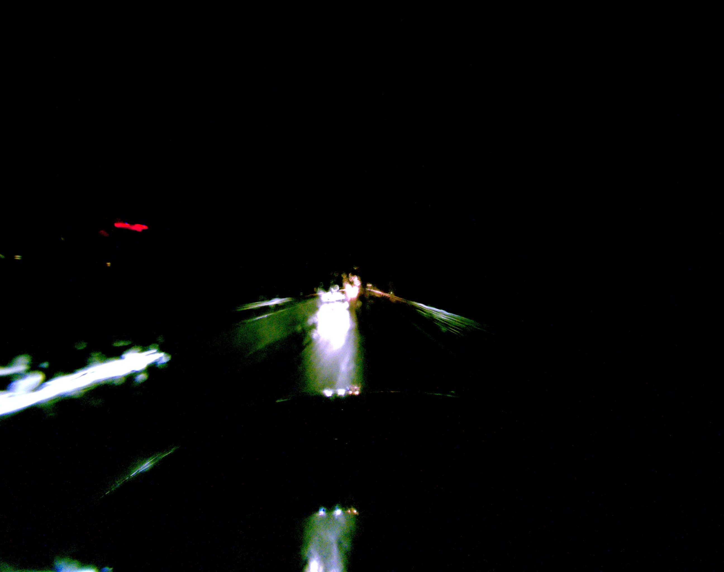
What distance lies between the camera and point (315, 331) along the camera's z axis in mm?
9453

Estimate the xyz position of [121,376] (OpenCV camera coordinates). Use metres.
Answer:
(-3.03, 1.13, 3.35)

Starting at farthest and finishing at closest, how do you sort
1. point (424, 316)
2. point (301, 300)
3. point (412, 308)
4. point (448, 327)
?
point (301, 300)
point (412, 308)
point (424, 316)
point (448, 327)

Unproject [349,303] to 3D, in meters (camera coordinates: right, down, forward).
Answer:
(-1.70, 1.84, 26.43)

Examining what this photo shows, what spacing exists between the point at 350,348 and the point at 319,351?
0.77m

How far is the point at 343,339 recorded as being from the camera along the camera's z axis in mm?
7992

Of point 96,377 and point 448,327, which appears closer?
point 96,377

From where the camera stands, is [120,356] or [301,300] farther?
[301,300]

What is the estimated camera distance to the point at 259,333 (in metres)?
6.53

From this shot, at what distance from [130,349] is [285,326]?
7280mm

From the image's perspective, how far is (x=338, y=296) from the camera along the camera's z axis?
26727 mm

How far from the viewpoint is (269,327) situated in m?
7.06

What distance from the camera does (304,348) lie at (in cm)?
676

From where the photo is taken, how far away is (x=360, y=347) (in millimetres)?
6905

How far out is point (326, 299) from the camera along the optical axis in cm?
2655

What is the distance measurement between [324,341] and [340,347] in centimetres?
66

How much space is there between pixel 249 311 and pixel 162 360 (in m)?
2.80

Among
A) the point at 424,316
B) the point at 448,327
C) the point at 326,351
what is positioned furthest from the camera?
the point at 424,316

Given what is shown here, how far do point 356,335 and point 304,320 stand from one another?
5051 mm

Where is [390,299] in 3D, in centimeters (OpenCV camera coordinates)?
(229, 150, 2678)

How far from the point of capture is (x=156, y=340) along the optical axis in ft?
12.4

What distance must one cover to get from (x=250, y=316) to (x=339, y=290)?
20438 mm

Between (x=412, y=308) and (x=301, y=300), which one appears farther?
(x=301, y=300)
